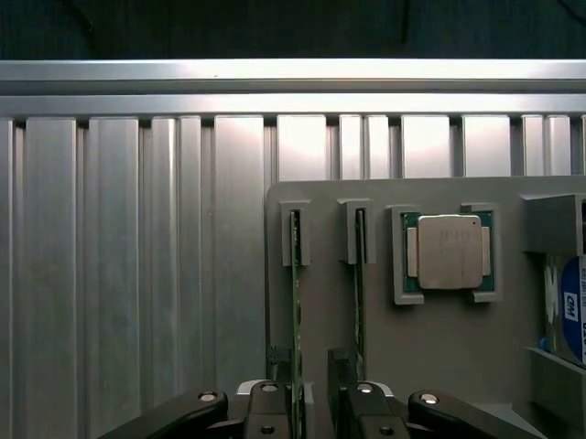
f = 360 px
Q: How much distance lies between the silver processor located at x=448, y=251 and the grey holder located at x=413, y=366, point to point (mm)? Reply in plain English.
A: As the crow flies, the silver processor located at x=448, y=251 to the grey holder located at x=413, y=366 is 74 millimeters.
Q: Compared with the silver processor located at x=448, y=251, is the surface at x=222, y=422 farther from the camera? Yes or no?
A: no
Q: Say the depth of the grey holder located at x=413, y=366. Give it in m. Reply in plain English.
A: From where the picture was taken, the grey holder located at x=413, y=366 is about 0.219 meters away.
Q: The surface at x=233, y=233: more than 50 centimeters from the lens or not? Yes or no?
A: no
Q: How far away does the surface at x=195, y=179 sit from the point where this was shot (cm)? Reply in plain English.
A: The z-distance from the camera to the surface at x=195, y=179 is 22.9 centimeters.
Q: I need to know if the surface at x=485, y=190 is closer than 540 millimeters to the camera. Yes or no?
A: yes
